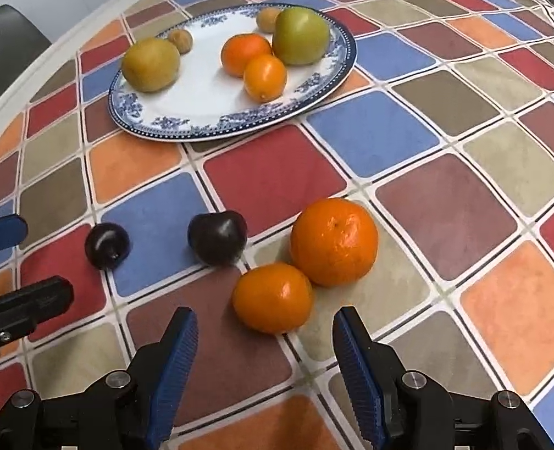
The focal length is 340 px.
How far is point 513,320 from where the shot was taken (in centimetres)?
14.0

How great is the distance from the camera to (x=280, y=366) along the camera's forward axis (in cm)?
14.6

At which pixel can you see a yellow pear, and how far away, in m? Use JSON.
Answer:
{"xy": [151, 64], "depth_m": 0.237}

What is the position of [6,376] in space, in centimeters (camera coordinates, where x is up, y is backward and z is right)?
(-9.8, -15.1, -17.3)

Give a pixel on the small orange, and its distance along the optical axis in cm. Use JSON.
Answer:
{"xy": [272, 298], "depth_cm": 13.8}

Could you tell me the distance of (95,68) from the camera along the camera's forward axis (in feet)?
1.070

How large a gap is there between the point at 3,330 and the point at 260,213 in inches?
5.65

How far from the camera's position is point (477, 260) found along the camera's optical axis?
0.160 metres

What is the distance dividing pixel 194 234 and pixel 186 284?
0.095 feet

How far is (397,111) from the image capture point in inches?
8.73

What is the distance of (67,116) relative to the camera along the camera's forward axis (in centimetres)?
28.1

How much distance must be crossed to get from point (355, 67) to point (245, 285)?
8.18 inches

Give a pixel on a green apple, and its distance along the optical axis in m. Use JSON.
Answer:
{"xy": [300, 34], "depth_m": 0.225}

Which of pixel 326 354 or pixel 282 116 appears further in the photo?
pixel 282 116

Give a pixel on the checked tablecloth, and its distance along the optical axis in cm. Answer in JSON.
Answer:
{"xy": [468, 203], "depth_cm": 17.8}

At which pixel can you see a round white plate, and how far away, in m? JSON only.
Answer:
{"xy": [205, 115], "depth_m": 0.235}

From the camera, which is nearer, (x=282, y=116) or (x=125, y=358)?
(x=125, y=358)

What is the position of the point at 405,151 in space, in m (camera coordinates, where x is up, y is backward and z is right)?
(0.047, -0.202, 0.082)

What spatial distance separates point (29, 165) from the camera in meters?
0.251

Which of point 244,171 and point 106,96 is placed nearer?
point 244,171

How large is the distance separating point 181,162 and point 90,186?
7.4cm

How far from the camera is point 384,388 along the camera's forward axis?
0.243 feet
